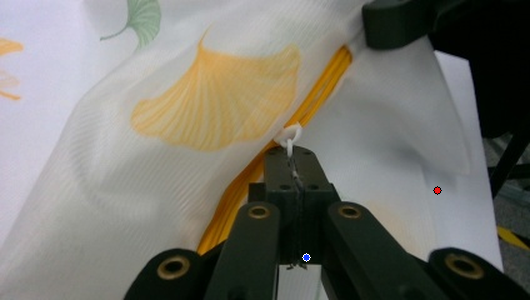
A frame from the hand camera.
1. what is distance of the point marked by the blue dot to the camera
8.0 centimetres.
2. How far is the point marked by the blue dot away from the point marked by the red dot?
10.5 centimetres.
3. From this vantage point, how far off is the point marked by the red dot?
14.6 centimetres.
